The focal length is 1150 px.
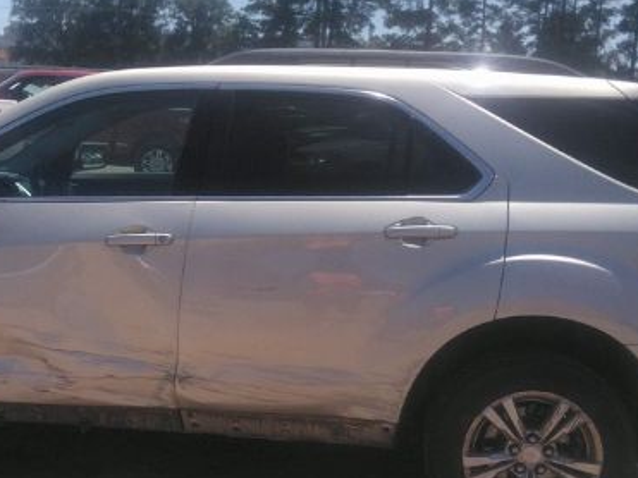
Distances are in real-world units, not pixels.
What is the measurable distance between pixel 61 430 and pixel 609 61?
57.7 meters

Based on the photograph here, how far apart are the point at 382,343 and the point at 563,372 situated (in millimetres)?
694

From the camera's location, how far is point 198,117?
15.8ft

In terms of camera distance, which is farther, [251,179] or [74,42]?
[74,42]

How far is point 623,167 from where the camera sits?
15.4 feet

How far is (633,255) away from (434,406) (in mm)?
954

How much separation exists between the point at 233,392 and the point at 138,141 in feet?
4.08

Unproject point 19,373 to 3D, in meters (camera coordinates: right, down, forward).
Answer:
(-1.24, 0.56, 4.67)

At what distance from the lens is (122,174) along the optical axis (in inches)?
196

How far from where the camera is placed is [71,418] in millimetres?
4717

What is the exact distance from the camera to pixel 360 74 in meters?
4.84

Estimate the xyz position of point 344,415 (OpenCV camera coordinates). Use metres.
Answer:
(0.10, 0.71, 4.61)

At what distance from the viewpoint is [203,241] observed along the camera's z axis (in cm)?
459

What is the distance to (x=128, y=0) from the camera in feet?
205

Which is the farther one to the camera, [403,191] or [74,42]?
[74,42]

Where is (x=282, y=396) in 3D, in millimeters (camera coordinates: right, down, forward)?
(-146, 634, 4609)

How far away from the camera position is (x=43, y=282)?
4.63 metres

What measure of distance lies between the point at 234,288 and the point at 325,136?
74 cm

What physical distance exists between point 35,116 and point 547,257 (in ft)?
7.19

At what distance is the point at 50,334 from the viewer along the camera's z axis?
464cm
